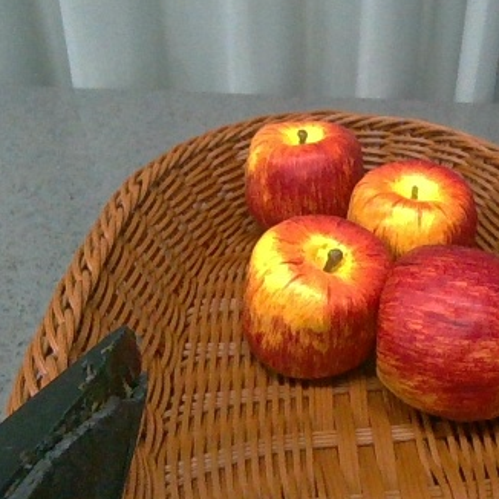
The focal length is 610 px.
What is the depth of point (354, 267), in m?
0.263
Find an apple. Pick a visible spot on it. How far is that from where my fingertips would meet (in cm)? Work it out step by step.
Where the fingertips would meet: at (392, 315), depth ~ 10.2 cm
Apple: at (458, 311), depth ~ 22.6 cm
Ahead = object depth - fingertip depth = 22.6 - 10.2 = 12.4 cm
Right of the fingertips ~ 3.7 cm
Down from the fingertips ~ 2.1 cm
Distance = sqrt(ahead**2 + right**2 + down**2) = sqrt(12.4**2 + 3.7**2 + 2.1**2) = 13.1 cm
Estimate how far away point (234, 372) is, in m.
0.279
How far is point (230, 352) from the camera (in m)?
0.292
